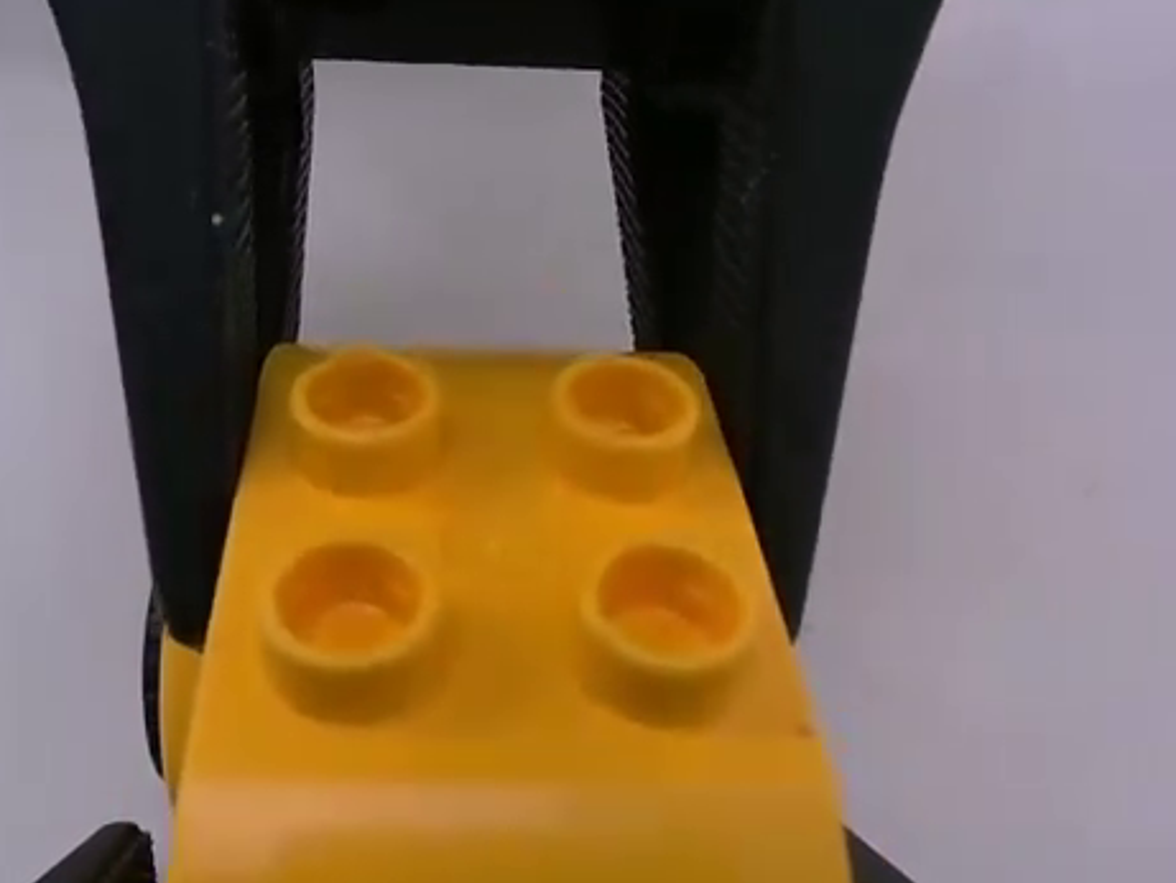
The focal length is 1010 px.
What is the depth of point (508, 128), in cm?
22.5
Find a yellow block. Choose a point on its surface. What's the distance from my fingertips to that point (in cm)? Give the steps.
Where the fingertips would meet: pixel (464, 876), depth ≈ 9.5 cm
Yellow block: pixel (508, 853), depth ≈ 4.9 cm
Forward = object depth - fingertip depth = 4.9 - 9.5 = -4.6 cm
Right of the fingertips ≈ 0.2 cm
Down from the fingertips ≈ -1.8 cm
Distance = √(forward² + right² + down²) = √((-4.6)² + 0.2² + (-1.8)²) = 4.9 cm
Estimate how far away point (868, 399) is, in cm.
16.3
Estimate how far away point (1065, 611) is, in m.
0.13
